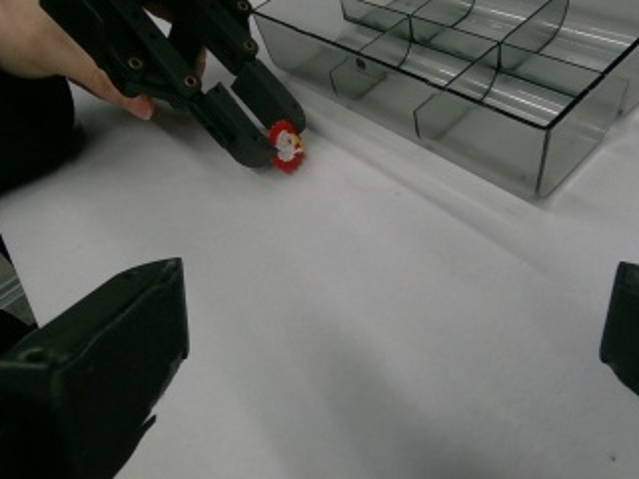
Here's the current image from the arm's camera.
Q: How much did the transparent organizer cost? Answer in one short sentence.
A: The photo doesn't show what it cost, so I can't tell.
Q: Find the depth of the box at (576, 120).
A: 146mm.
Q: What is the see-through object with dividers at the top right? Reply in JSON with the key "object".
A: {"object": "clear plastic compartment tray"}
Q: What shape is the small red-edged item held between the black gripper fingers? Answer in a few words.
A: Roughly round, with a bumpy edge
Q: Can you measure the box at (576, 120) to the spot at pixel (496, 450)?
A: 114mm.
